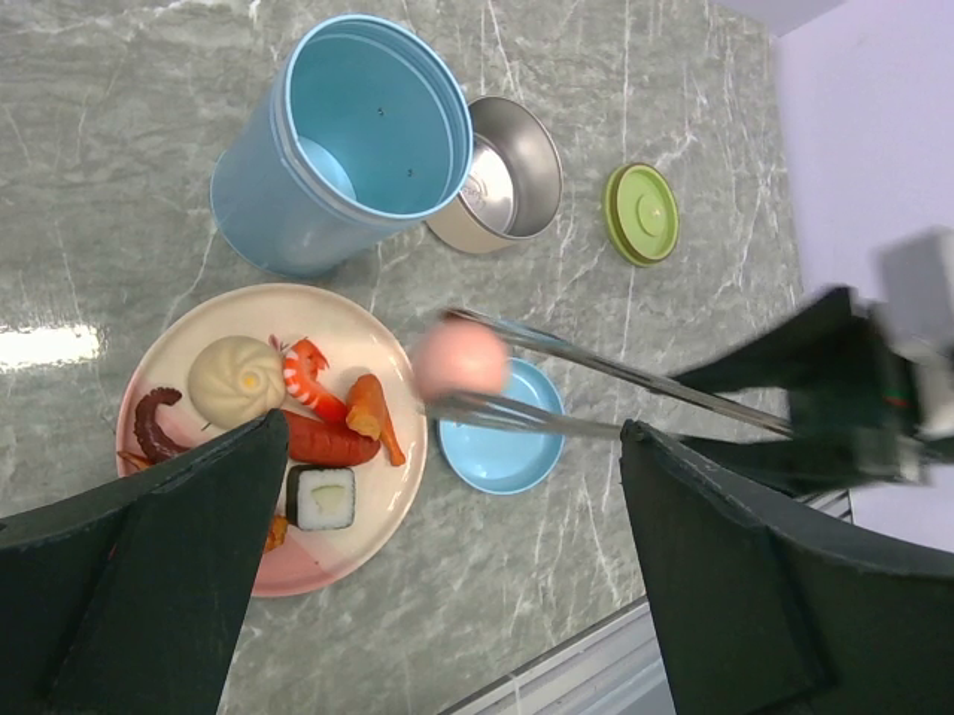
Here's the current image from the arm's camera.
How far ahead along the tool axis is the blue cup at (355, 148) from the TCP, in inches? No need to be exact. 12
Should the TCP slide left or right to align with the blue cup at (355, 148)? left
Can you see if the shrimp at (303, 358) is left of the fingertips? yes
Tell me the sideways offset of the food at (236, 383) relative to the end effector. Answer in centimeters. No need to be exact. left by 14
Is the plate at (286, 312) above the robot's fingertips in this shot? yes
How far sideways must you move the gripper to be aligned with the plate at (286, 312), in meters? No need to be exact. left by 0.13
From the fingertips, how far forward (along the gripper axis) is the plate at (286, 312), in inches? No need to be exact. 8
